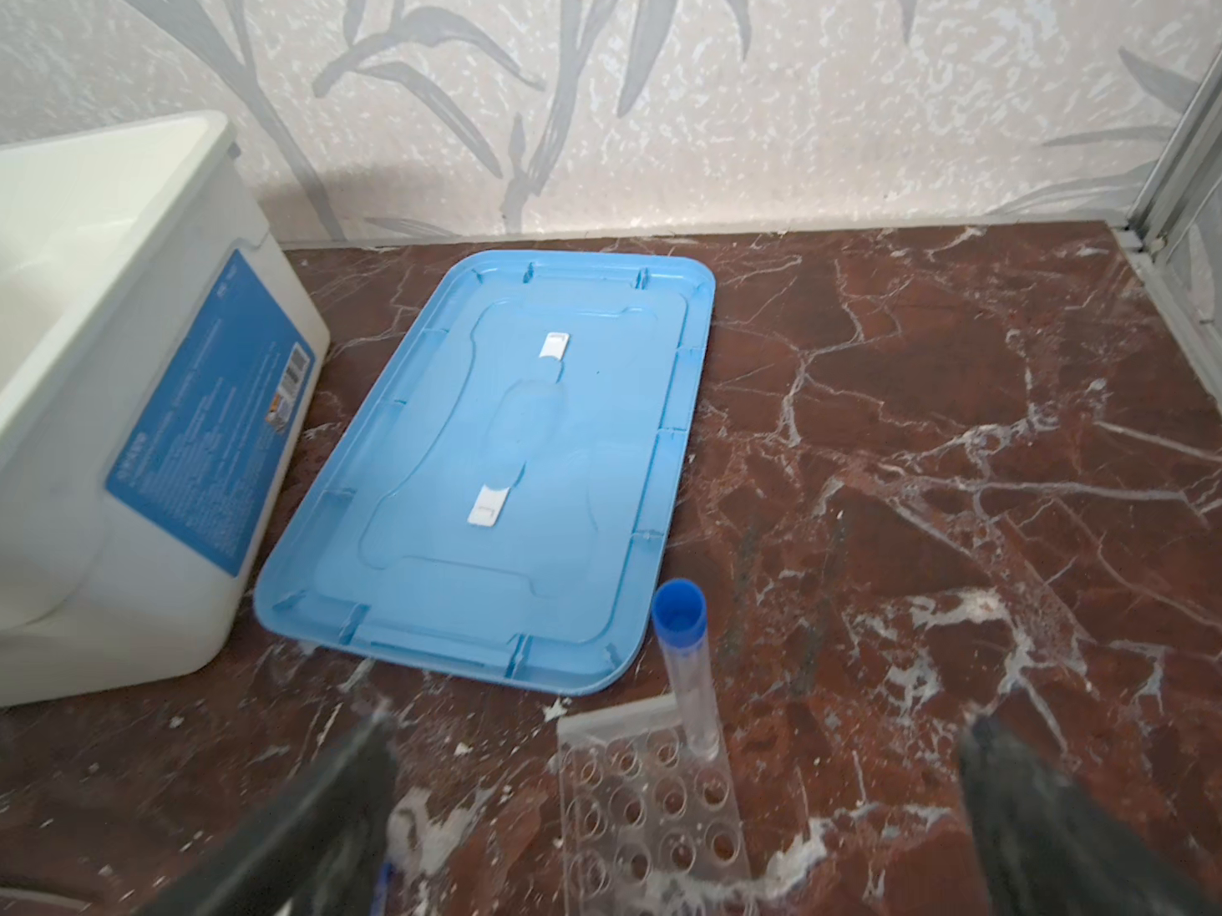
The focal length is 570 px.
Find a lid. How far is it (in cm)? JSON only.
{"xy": [471, 549], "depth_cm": 35.7}
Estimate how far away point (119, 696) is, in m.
0.331
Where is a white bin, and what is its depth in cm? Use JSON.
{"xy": [109, 336], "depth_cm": 27.8}
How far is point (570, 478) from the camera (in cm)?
38.1
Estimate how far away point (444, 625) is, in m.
0.330
